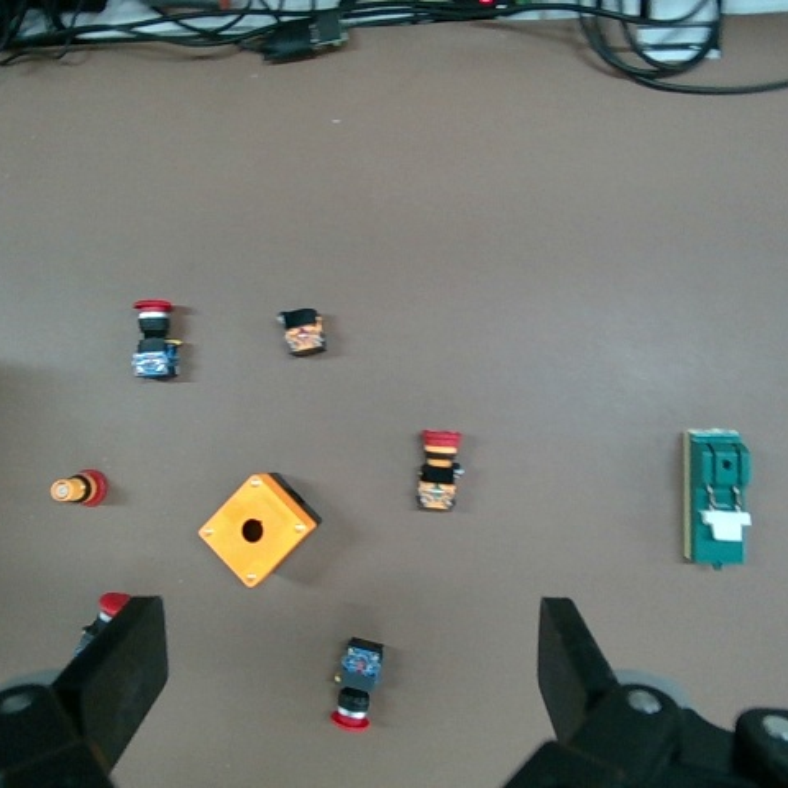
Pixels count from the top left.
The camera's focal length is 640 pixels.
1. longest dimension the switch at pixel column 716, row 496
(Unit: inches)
I make the switch at pixel column 716, row 496 about 4.9 in.
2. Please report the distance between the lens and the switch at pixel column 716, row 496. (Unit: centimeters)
Close to 56.8 cm.
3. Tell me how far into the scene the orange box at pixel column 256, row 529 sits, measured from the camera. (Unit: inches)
Maybe 23.1 in.
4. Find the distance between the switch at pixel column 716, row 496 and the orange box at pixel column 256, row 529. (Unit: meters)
Roughly 0.418 m.
